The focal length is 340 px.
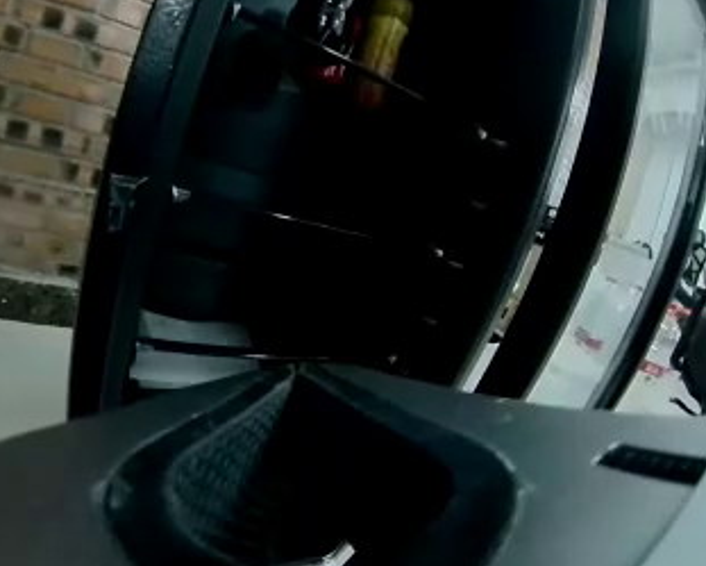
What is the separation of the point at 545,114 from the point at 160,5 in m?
0.367

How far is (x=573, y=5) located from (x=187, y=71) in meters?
0.409

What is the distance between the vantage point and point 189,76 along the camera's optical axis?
135mm

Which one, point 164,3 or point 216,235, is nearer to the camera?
point 164,3

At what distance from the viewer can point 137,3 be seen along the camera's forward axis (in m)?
0.451

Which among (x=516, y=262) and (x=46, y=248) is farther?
(x=46, y=248)

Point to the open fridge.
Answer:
(237, 64)

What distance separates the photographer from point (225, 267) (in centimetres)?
51.3

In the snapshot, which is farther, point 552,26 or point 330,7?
point 552,26

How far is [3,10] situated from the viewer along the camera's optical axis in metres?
0.300

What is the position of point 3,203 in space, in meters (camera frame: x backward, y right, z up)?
(-0.481, -0.723, 0.120)

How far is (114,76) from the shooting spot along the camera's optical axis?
0.503m

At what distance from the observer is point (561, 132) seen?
314 millimetres

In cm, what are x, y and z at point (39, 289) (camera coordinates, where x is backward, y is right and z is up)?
(-58.1, -67.8, -5.8)

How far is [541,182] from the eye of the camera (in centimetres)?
33.4

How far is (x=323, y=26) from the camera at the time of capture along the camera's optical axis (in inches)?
9.64

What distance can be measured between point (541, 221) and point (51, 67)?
0.863 m

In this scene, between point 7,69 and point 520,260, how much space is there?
0.916 meters
